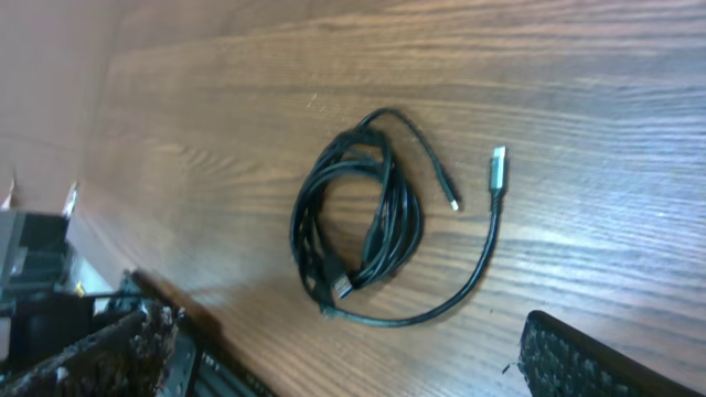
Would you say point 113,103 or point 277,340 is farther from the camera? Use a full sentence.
Seen from the camera, of point 113,103 and point 277,340 the further one is point 113,103.
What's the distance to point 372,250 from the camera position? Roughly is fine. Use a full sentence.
The z-distance from the camera to point 372,250 is 0.27 m.
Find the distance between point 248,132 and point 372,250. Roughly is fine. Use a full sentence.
The real-world distance between point 248,132 and point 372,250 is approximately 0.24 m.
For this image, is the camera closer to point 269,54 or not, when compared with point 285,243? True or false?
False.
